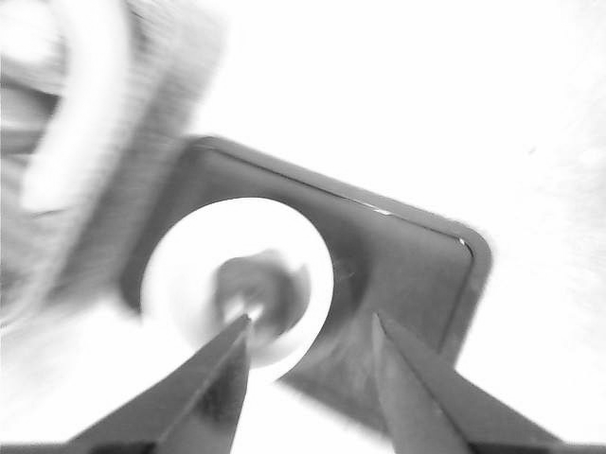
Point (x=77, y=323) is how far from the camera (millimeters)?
349 mm.
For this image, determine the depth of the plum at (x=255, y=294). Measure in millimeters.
272 mm.
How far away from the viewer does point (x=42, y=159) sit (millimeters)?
325 mm.
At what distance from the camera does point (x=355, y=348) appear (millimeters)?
305 mm.
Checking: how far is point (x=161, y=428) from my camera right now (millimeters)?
70 mm.
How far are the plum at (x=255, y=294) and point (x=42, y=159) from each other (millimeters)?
200 mm.
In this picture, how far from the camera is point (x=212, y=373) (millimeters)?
88 mm.
